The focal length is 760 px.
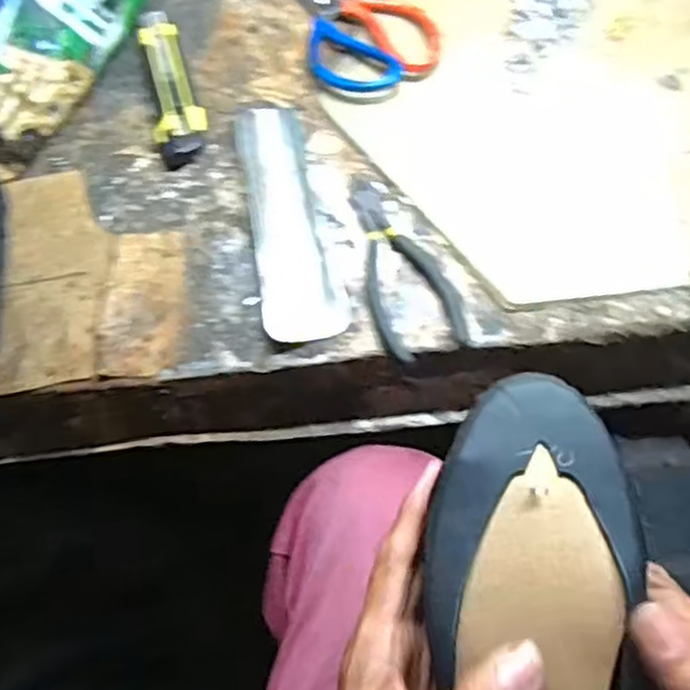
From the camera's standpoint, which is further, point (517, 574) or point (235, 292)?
point (235, 292)

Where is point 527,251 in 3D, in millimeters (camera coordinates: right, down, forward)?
(136, -70, 564)

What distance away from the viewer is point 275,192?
0.541 metres

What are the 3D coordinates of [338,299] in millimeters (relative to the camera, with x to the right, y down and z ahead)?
(-4, -31, 514)

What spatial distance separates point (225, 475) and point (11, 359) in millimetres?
396

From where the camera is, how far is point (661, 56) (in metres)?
0.599

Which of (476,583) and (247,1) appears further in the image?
(247,1)

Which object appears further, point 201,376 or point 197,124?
point 197,124

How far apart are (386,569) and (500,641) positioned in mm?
60

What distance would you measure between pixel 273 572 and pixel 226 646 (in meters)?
0.368

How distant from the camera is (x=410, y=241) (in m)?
0.530

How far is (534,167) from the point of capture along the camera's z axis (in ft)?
1.895

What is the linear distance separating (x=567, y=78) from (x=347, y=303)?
259mm

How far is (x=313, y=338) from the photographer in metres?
0.504

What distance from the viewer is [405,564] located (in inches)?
14.65

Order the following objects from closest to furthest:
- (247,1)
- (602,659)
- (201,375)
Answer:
(602,659) → (201,375) → (247,1)

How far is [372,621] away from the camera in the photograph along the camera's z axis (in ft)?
1.178

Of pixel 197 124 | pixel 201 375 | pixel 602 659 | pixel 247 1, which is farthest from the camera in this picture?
pixel 247 1

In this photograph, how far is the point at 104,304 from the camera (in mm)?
527

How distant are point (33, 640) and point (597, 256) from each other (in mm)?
658

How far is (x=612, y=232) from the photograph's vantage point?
0.553 m

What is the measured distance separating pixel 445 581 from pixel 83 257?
0.346 m

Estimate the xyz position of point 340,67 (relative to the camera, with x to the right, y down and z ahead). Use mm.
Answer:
(-3, -229, 612)
